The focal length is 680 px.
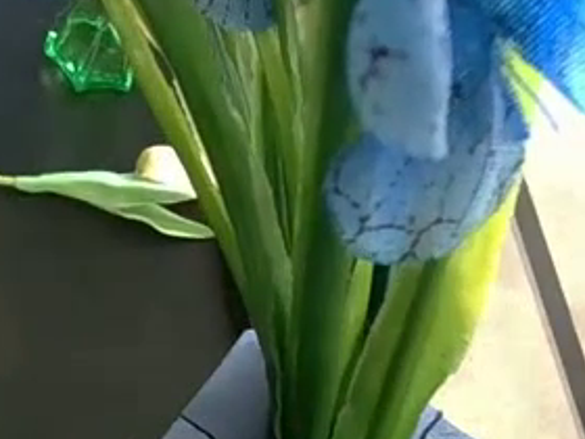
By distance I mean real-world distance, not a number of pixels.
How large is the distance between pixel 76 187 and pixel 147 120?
7.5 cm

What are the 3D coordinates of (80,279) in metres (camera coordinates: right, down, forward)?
(-0.119, 0.033, 0.372)

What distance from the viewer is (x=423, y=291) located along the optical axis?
2.70 inches

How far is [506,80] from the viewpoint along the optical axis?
0.203ft

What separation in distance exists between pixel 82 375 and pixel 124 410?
2.9 centimetres

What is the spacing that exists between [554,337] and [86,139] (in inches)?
56.87

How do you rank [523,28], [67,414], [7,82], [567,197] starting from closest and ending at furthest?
[523,28] < [67,414] < [7,82] < [567,197]

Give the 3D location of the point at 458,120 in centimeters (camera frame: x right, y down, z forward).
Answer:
(1.4, -0.9, 6.2)

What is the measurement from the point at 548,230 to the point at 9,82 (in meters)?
1.568

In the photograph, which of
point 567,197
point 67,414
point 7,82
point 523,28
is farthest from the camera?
point 567,197

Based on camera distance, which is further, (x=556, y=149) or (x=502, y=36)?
(x=556, y=149)

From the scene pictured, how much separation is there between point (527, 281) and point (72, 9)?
1.425 metres

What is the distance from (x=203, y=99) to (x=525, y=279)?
167.9cm

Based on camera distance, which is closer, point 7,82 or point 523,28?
point 523,28

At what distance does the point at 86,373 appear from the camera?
35.3cm

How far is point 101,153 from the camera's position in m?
0.409

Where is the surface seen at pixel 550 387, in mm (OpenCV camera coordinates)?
(572, 377, 1552)

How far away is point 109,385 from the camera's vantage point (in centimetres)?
35.5

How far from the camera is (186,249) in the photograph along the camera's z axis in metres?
0.405

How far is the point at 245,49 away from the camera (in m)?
0.077

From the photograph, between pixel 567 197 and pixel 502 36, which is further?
pixel 567 197

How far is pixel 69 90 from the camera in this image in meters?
0.418

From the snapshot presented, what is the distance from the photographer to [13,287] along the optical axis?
0.355 m
